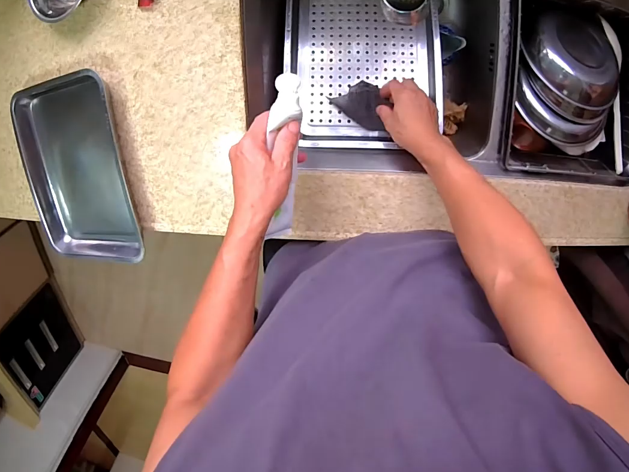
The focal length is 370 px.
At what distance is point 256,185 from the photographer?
395mm

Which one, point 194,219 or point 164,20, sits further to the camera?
point 194,219

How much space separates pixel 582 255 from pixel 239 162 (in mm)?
672

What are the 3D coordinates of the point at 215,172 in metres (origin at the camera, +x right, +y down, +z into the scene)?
(-0.156, -0.099, 0.566)

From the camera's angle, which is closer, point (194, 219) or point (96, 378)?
point (194, 219)

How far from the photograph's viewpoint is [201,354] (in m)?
0.372

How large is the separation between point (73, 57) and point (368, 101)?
0.515 metres

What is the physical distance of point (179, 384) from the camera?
1.200 ft

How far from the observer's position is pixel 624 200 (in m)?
0.500

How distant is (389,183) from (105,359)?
2.392m

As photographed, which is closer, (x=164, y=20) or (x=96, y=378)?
(x=164, y=20)

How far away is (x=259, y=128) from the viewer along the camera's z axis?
1.325 ft

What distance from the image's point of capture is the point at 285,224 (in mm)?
506

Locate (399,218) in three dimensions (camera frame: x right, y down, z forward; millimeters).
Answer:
(134, -26, 571)

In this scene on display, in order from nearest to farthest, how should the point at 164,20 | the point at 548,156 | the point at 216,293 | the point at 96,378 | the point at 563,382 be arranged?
the point at 563,382 < the point at 216,293 < the point at 164,20 < the point at 548,156 < the point at 96,378

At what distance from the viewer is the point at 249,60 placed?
48.5 centimetres

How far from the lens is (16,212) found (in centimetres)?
68.1

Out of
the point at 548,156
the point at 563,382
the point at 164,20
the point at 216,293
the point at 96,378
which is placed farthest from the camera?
the point at 96,378

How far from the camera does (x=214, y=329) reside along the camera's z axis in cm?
38.1

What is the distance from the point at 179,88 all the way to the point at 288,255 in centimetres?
31.2

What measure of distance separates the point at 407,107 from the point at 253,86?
0.226 m

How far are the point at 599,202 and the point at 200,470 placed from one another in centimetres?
68.3

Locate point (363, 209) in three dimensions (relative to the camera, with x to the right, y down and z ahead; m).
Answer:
(0.076, -0.041, 0.569)
